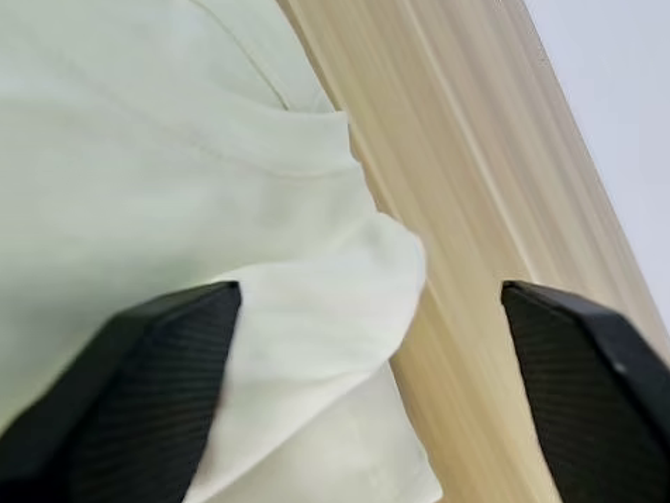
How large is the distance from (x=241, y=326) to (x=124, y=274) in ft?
0.094

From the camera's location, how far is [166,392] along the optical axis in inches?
2.81

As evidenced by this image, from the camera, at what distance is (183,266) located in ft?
0.327

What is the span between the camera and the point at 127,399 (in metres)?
0.061

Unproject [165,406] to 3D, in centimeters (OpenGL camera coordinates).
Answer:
(-2.9, -2.6, -7.1)

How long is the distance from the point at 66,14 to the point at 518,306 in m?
0.135

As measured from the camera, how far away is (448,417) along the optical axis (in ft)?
0.581

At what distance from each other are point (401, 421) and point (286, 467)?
5.8cm

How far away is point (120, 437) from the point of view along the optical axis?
0.196 feet

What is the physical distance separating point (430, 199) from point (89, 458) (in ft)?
0.671

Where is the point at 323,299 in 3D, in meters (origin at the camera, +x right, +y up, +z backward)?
(-0.003, -0.014, -0.123)

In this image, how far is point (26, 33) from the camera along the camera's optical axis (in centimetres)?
10.5

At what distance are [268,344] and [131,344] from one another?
47 mm

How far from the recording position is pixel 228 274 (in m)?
0.108

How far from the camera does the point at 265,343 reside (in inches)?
4.17

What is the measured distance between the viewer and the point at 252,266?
0.113 m

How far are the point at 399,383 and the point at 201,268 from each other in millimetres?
96

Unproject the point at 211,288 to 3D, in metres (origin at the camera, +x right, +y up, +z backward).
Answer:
(-0.025, -0.007, -0.086)
